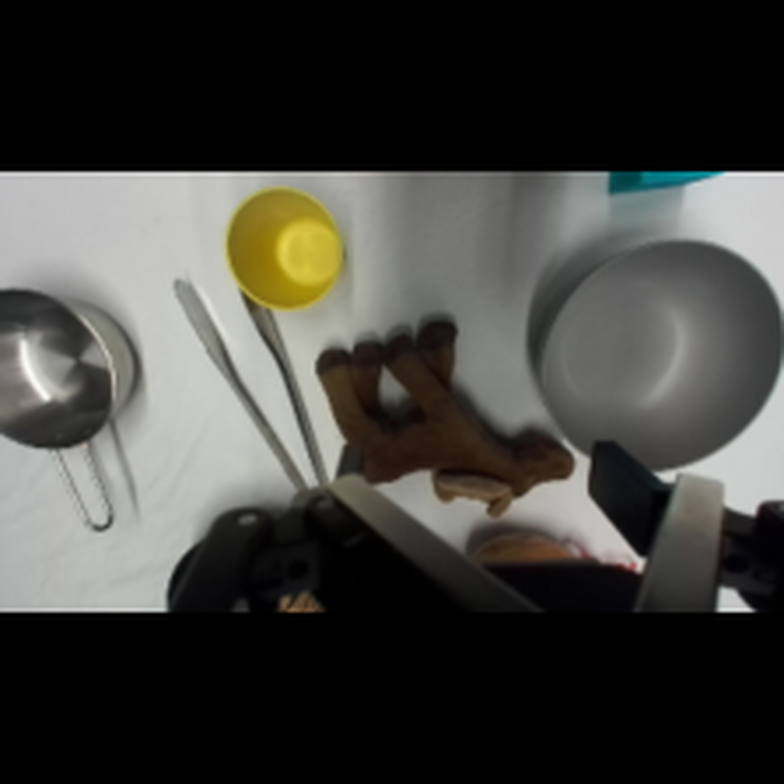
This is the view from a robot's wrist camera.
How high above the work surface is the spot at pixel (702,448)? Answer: about 44 mm
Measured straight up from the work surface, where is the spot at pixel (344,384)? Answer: about 26 mm
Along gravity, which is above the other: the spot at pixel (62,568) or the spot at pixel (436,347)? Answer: the spot at pixel (436,347)
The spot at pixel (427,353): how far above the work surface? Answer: about 21 mm
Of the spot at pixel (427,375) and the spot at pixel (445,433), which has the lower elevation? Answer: the spot at pixel (427,375)
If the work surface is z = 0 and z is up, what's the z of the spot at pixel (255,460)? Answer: about 0 mm
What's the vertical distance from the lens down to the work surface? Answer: about 369 mm
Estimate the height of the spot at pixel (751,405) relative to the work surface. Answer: about 49 mm
